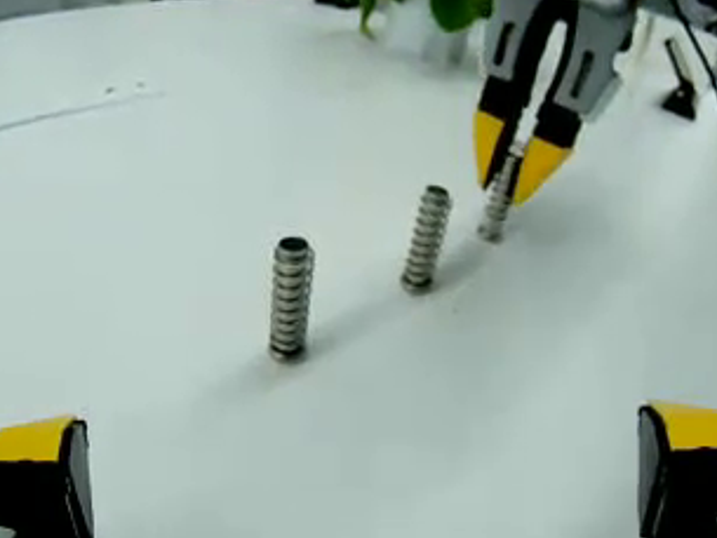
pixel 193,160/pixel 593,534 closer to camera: Pixel 593,534
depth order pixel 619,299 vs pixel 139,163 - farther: Pixel 139,163
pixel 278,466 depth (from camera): 17.4 cm
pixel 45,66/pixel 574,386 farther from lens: Pixel 45,66
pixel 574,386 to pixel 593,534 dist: 8.0 cm
